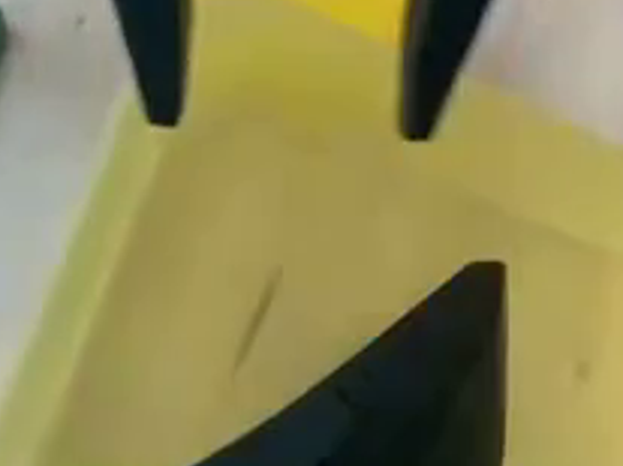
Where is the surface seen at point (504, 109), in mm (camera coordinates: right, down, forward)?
(53, -34, 262)

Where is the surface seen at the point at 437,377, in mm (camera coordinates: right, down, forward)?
(10, 11, 76)

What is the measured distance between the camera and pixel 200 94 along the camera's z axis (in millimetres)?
248

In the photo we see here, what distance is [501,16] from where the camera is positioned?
265mm

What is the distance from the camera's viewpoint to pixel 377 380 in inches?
3.03

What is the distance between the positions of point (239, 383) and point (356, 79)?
0.261 ft

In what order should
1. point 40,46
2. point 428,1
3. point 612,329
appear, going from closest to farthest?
point 428,1, point 40,46, point 612,329

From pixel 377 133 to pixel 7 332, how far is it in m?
0.096

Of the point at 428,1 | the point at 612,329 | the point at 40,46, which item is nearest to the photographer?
the point at 428,1

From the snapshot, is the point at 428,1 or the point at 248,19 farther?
the point at 248,19

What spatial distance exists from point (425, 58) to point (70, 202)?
13.2 centimetres

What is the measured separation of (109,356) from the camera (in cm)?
24.1

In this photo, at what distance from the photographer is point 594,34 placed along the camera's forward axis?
271mm

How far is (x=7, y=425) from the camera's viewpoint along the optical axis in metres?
0.236

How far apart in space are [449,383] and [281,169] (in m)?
0.179

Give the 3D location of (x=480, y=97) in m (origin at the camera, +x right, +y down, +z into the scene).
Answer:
(0.046, -0.037, 0.261)

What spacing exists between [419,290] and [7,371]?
96mm

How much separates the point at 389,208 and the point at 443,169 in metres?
0.018

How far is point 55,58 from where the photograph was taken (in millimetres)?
243

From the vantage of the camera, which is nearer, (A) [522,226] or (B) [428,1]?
(B) [428,1]

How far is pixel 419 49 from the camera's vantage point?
0.129 meters

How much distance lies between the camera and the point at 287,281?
0.249 meters
